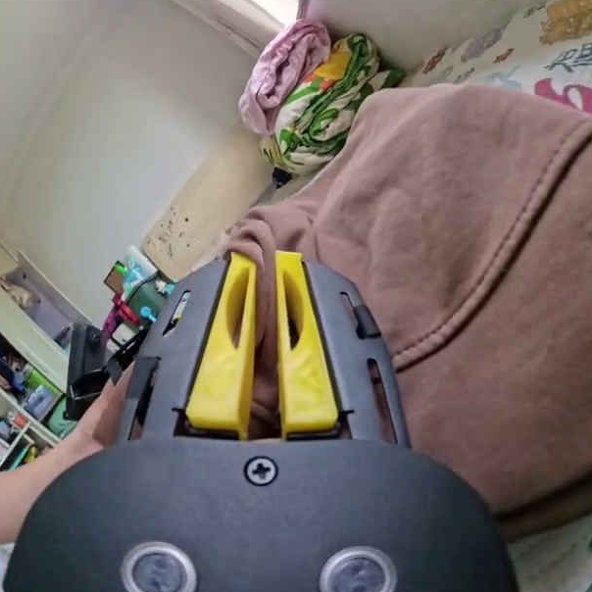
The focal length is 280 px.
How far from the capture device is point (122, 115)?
2.512 metres

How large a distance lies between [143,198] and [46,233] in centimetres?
191.2

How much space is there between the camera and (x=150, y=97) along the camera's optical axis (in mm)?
2461

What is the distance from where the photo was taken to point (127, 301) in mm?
3102

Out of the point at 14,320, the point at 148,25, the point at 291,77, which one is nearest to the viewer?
the point at 291,77

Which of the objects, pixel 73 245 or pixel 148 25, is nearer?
pixel 148 25

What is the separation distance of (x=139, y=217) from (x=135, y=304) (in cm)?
114.7

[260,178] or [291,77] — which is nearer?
[291,77]

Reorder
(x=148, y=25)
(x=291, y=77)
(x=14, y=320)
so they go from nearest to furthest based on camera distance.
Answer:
(x=291, y=77), (x=148, y=25), (x=14, y=320)

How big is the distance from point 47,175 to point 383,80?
437.5cm

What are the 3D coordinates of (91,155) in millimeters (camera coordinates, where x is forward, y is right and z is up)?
(2684, -2667, 1805)

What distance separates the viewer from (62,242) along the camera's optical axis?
316.3 centimetres

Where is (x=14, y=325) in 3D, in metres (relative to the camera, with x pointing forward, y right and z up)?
(2.717, -4.079, -0.602)

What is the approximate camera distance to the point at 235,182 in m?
3.048

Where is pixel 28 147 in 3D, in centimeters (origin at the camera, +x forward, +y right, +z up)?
(243.6, -390.6, 209.5)

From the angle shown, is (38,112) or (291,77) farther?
(38,112)

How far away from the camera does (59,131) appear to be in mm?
2439

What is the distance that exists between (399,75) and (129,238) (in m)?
3.538

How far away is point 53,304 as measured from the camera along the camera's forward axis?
3.523 meters

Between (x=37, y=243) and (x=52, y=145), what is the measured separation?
161.5cm

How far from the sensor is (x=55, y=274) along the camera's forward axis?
11.052ft

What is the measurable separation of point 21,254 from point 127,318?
2.582 m

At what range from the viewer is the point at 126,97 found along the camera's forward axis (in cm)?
241.2
